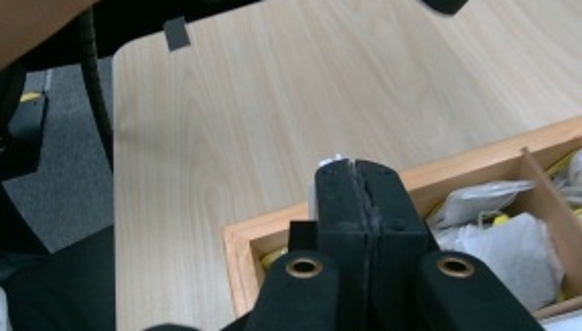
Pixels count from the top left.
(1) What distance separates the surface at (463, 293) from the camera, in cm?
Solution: 6.3 cm.
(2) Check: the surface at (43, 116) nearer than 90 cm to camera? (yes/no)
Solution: No.
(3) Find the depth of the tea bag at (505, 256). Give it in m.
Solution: 0.178 m.
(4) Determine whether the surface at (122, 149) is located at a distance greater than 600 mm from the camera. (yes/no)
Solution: No.
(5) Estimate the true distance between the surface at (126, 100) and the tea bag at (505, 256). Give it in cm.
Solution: 33.0 cm.
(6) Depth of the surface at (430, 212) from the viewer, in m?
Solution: 0.222 m.
